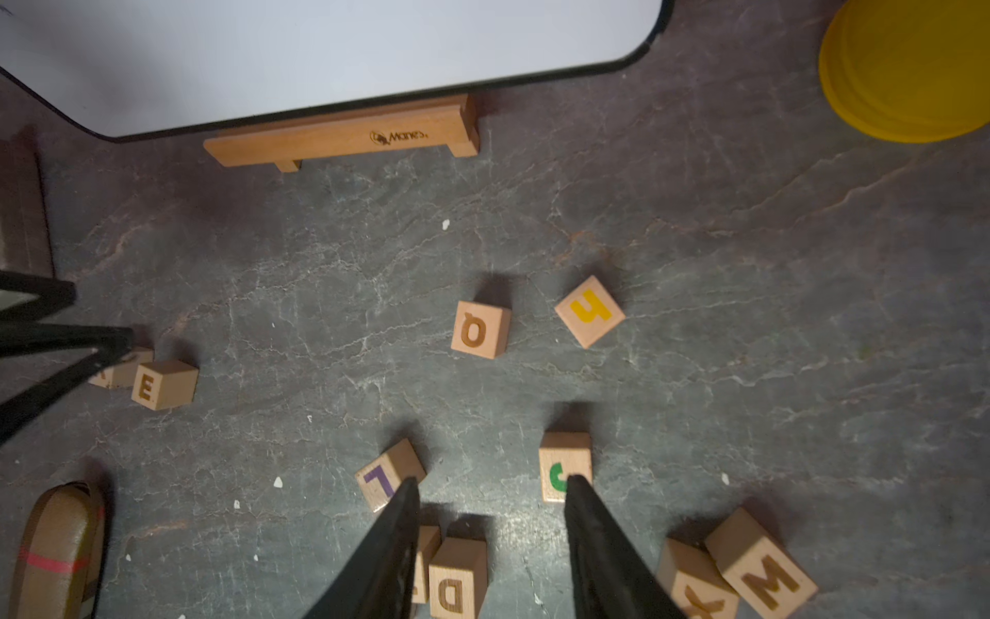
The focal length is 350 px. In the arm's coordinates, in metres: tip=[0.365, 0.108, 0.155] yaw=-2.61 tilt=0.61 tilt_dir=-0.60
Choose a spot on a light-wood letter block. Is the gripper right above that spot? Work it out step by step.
Light-wood letter block: pixel (758, 568)
Spot straight below the gripper: (552, 402)
Error right in the image ≈ 0.105 m
Error up in the image ≈ -0.066 m
Image right, in the arm's axes = (cos(yaw), sin(yaw)) = (cos(-2.61), sin(-2.61)) = (-0.862, -0.507)
Image up, in the arm's axes = (-sin(yaw), cos(yaw)) = (0.507, -0.862)
Move = error right * image right + error up * image up = 0.105 * (-0.862, -0.507) + (-0.066) * (0.507, -0.862) = (-0.124, 0.004) m
Goal = tip + move = (0.365, 0.108) + (-0.124, 0.004) = (0.241, 0.112) m
Length of the move = sqrt((-0.124)^2 + 0.004^2) = 0.124 m
Lined up (within 0.02 m)? 0.124 >= 0.02, so no
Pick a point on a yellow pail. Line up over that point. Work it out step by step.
Yellow pail: pixel (895, 42)
Spot straight below the gripper: (552, 402)
Error right in the image ≈ 0.159 m
Error up in the image ≈ 0.166 m
Image right, in the arm's axes = (cos(yaw), sin(yaw)) = (cos(-2.61), sin(-2.61)) = (-0.862, -0.507)
Image up, in the arm's axes = (-sin(yaw), cos(yaw)) = (0.507, -0.862)
Move = error right * image right + error up * image up = 0.159 * (-0.862, -0.507) + 0.166 * (0.507, -0.862) = (-0.053, -0.224) m
Goal = tip + move = (0.365, 0.108) + (-0.053, -0.224) = (0.312, -0.116) m
Length of the move = sqrt((-0.053)^2 + (-0.224)^2) = 0.230 m
Already lined up (within 0.02 m)? 0.230 >= 0.02, so no
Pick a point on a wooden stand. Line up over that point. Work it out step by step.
Wooden stand: pixel (434, 121)
Spot straight below the gripper: (552, 402)
Error right in the image ≈ -0.058 m
Error up in the image ≈ 0.155 m
Image right, in the arm's axes = (cos(yaw), sin(yaw)) = (cos(-2.61), sin(-2.61)) = (-0.862, -0.507)
Image up, in the arm's axes = (-sin(yaw), cos(yaw)) = (0.507, -0.862)
Move = error right * image right + error up * image up = -0.058 * (-0.862, -0.507) + 0.155 * (0.507, -0.862) = (0.129, -0.104) m
Goal = tip + move = (0.365, 0.108) + (0.129, -0.104) = (0.494, 0.004) m
Length of the move = sqrt(0.129^2 + (-0.104)^2) = 0.166 m
Already lined up (within 0.02 m)? 0.166 >= 0.02, so no
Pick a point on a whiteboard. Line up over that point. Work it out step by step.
Whiteboard: pixel (135, 67)
Spot straight below the gripper: (552, 402)
Error right in the image ≈ -0.247 m
Error up in the image ≈ 0.196 m
Image right, in the arm's axes = (cos(yaw), sin(yaw)) = (cos(-2.61), sin(-2.61)) = (-0.862, -0.507)
Image up, in the arm's axes = (-sin(yaw), cos(yaw)) = (0.507, -0.862)
Move = error right * image right + error up * image up = -0.247 * (-0.862, -0.507) + 0.196 * (0.507, -0.862) = (0.312, -0.044) m
Goal = tip + move = (0.365, 0.108) + (0.312, -0.044) = (0.677, 0.064) m
Length of the move = sqrt(0.312^2 + (-0.044)^2) = 0.315 m
Already lined up (within 0.02 m)? 0.315 >= 0.02, so no
